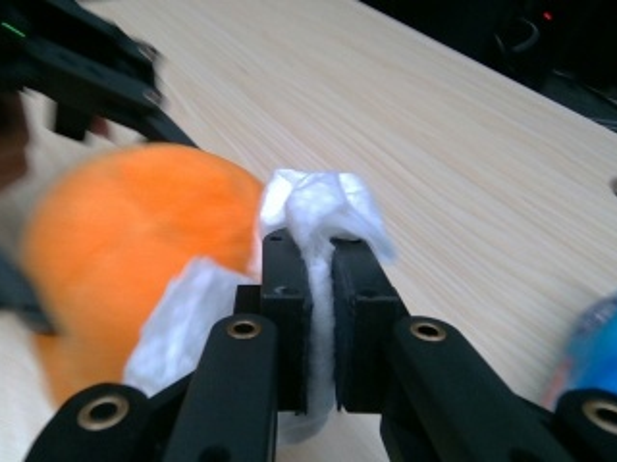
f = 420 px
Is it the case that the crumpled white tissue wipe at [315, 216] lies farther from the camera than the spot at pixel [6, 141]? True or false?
False.
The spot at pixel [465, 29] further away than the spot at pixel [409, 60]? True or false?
True.
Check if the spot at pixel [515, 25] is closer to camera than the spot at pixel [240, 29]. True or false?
False.
